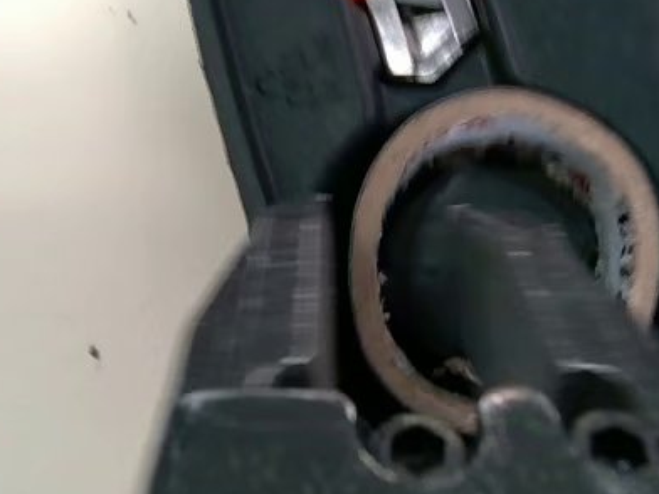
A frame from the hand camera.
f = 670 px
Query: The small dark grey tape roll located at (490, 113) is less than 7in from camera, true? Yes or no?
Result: Yes
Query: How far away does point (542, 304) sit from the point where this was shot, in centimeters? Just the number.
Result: 6.9
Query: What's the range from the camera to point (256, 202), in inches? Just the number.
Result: 4.4
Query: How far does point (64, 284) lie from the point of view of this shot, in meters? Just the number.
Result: 0.153
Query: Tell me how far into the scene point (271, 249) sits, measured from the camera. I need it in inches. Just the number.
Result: 3.2
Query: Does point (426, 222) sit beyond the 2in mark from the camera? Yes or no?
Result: Yes
